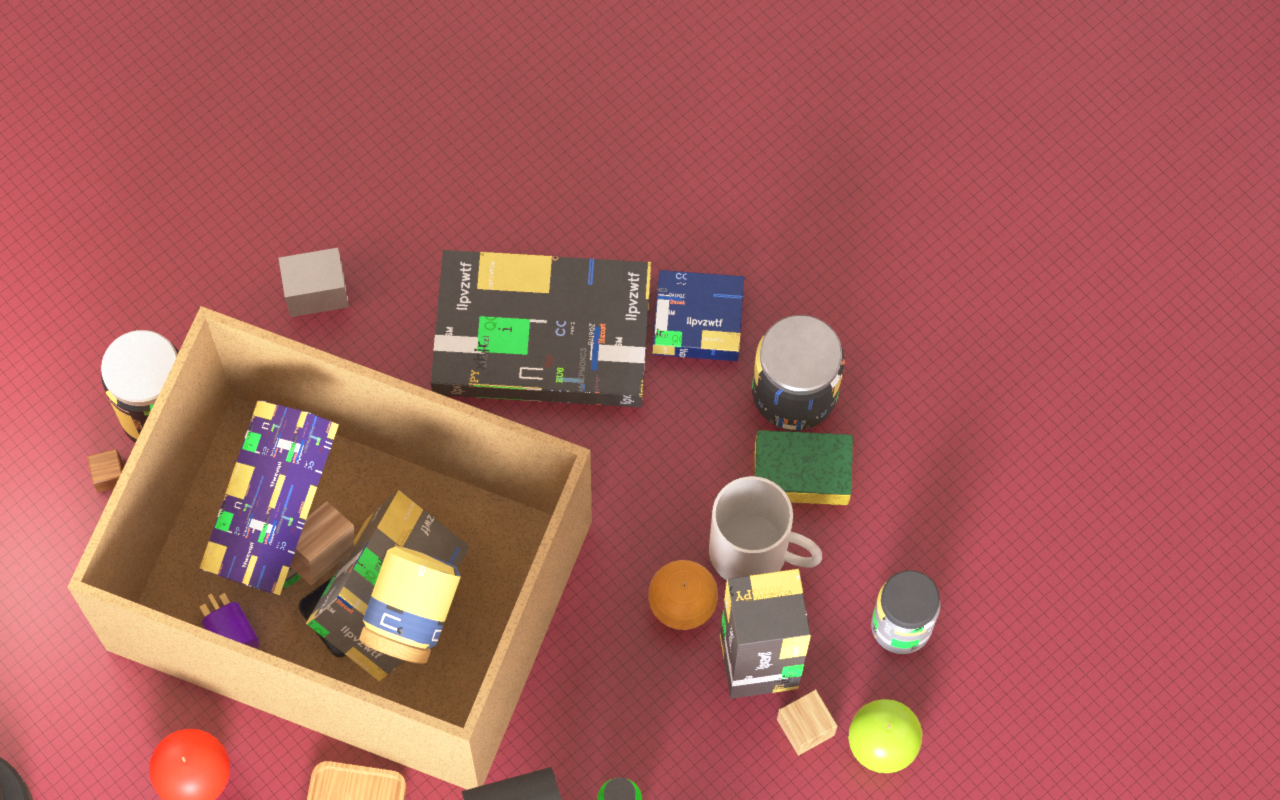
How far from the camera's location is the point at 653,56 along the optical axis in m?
3.126

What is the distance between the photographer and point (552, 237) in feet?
10.014

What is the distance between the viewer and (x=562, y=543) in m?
2.784

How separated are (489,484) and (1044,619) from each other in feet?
1.876

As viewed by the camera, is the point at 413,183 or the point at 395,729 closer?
the point at 395,729

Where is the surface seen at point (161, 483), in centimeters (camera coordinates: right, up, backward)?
(-46.6, -8.1, -283.8)

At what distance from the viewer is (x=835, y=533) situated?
294.3 cm

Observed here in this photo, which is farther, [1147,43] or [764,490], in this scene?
[1147,43]

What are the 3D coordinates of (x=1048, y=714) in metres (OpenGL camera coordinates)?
(0.404, -0.311, -2.880)

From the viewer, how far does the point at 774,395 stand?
9.520 feet

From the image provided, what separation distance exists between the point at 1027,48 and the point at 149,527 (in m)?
1.065

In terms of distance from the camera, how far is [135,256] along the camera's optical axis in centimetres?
304.1

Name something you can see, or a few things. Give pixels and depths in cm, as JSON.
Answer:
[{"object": "jar", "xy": [905, 612], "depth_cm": 281.0}, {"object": "box", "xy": [764, 633], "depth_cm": 270.0}]

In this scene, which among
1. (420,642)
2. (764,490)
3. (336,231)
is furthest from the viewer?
(336,231)

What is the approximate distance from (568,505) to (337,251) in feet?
1.422

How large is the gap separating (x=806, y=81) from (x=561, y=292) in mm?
368

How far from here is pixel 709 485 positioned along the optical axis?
9.709ft

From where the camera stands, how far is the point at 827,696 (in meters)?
2.884
